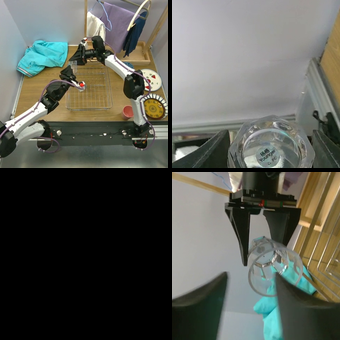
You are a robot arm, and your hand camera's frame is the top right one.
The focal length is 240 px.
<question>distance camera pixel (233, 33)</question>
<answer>25.0in</answer>
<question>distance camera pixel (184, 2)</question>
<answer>22.0in</answer>
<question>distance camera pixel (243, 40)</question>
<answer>25.7in</answer>
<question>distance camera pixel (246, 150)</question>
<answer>5.3in</answer>
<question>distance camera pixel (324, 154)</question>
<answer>4.0in</answer>
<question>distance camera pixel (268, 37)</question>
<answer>25.8in</answer>
